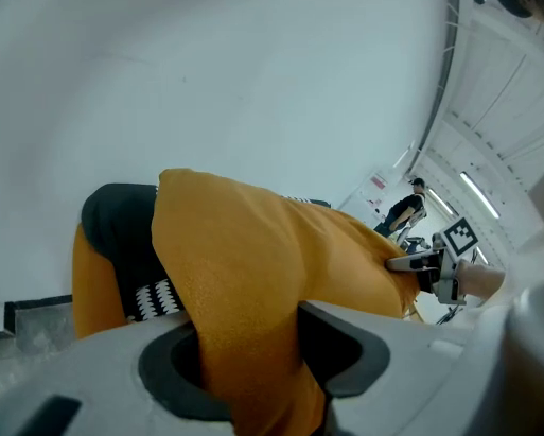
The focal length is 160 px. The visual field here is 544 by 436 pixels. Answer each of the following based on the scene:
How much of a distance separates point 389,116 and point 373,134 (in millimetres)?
236

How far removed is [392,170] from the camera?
156.2 centimetres

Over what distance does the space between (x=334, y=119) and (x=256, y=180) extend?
0.475m

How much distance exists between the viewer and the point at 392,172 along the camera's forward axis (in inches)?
61.43

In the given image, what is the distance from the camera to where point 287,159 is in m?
0.673

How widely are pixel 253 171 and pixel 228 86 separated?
310 mm

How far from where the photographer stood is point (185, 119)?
12.71 inches

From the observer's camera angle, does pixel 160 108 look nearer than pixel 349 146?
Yes

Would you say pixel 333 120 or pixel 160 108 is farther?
pixel 333 120

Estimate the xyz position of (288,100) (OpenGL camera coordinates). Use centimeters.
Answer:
(5.8, 38.7, -46.3)

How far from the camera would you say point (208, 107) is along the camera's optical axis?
33.9 cm

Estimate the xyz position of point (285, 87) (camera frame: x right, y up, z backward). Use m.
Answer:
(0.046, 0.402, -0.420)

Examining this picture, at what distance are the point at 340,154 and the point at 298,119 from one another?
51.8cm

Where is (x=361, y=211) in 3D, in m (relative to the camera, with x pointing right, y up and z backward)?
(1.033, 0.081, -1.739)

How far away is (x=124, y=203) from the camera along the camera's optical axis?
304mm

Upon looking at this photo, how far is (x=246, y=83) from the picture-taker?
0.348m

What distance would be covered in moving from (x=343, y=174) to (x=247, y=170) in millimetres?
917

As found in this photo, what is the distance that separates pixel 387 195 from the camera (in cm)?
157.0

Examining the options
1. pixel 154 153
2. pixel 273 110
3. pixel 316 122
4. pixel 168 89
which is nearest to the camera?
pixel 168 89

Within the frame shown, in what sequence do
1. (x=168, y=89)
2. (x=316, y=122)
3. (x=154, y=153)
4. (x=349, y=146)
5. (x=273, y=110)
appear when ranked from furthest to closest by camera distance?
(x=349, y=146) → (x=316, y=122) → (x=273, y=110) → (x=154, y=153) → (x=168, y=89)

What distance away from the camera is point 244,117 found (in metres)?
0.419

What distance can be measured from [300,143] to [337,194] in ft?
3.126

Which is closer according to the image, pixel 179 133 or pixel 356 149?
pixel 179 133
